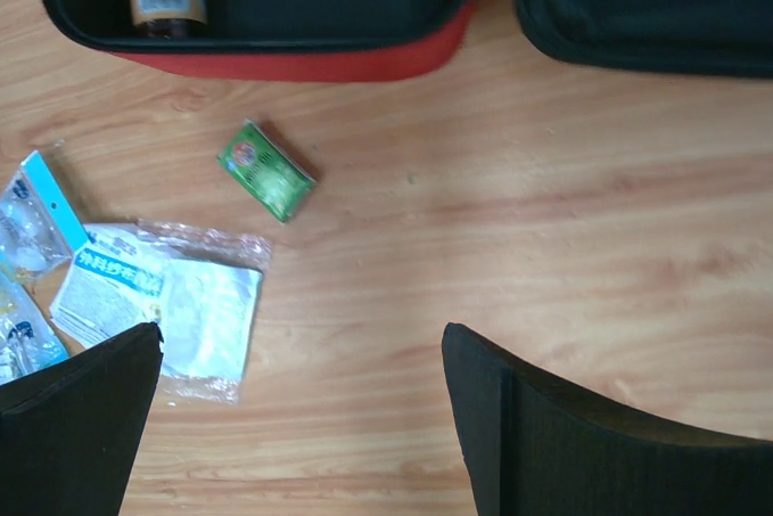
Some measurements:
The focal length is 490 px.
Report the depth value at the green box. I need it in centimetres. about 31.3 centimeters
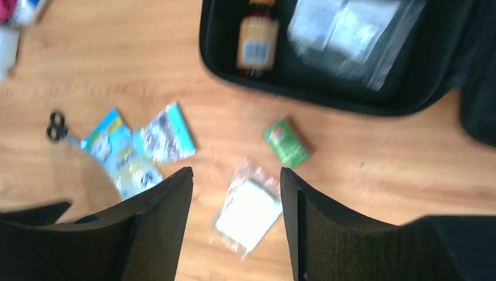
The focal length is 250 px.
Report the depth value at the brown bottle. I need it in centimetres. about 27.6 centimeters
